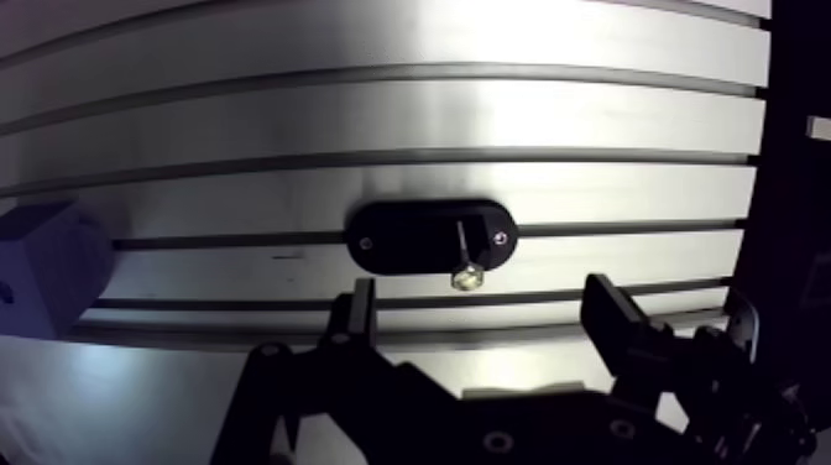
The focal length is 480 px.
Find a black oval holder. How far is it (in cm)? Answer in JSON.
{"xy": [396, 238], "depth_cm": 28.2}
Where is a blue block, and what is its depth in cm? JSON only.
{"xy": [38, 266], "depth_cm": 24.1}
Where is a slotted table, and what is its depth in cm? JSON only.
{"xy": [370, 123], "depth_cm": 26.8}
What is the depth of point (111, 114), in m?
0.262
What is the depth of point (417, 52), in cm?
25.1
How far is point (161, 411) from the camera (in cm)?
35.2
